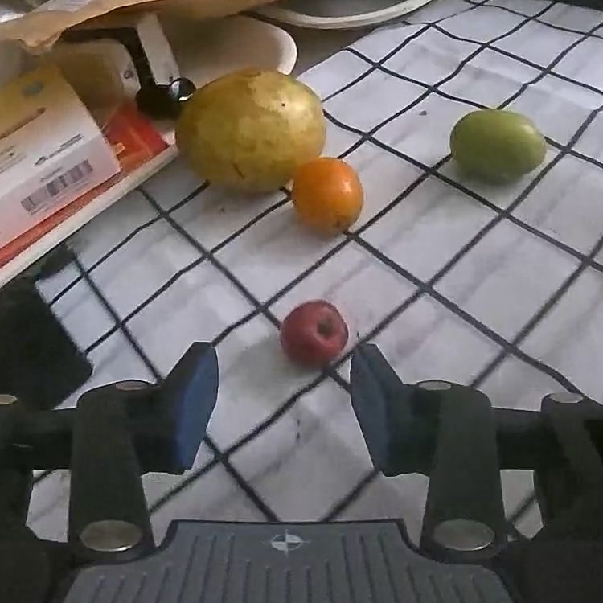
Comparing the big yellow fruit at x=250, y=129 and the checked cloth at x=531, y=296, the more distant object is the big yellow fruit.
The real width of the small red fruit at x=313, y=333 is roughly 2.3 centimeters.
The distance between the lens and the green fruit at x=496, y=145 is 22.6 centimeters.
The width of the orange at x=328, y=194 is 2.8 centimeters.
